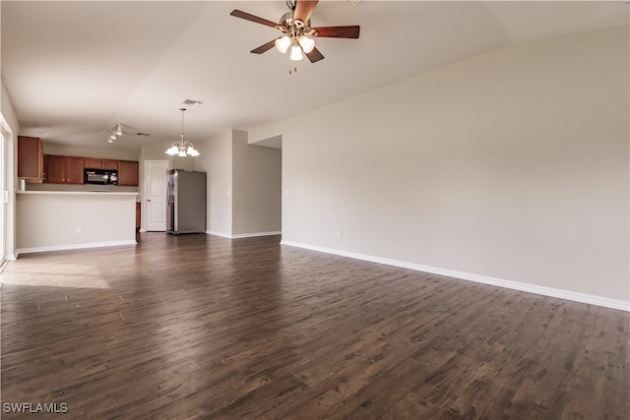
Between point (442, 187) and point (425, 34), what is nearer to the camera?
point (425, 34)

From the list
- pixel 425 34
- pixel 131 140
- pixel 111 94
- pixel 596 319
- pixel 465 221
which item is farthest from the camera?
pixel 131 140

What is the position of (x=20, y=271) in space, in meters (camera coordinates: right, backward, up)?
(-3.83, -3.90, -0.81)

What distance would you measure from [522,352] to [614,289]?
167 cm

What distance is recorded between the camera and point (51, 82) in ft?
12.6

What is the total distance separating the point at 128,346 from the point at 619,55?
4747 millimetres

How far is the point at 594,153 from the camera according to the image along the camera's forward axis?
114 inches

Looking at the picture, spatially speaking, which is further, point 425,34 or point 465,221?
point 465,221

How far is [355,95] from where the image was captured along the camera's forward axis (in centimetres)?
496

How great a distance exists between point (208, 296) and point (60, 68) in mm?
3140

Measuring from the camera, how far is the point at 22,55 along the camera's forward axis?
3.09 meters

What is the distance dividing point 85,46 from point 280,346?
3.40m

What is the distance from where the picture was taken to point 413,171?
4246 millimetres

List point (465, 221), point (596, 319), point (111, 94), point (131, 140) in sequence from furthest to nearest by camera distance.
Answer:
point (131, 140) → point (111, 94) → point (465, 221) → point (596, 319)

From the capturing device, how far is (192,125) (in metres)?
6.75

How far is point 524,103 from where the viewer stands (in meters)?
3.28

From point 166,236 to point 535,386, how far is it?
7.94 metres

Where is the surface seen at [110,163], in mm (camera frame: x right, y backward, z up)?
(-6394, -9398, 1448)

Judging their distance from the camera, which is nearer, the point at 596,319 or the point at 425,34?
the point at 596,319

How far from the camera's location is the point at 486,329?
2.35 meters

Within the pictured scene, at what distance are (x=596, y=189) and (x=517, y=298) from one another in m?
1.29

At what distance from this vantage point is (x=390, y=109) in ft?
14.8

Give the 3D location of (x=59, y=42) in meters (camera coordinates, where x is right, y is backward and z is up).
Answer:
(-2.44, -2.87, 1.60)
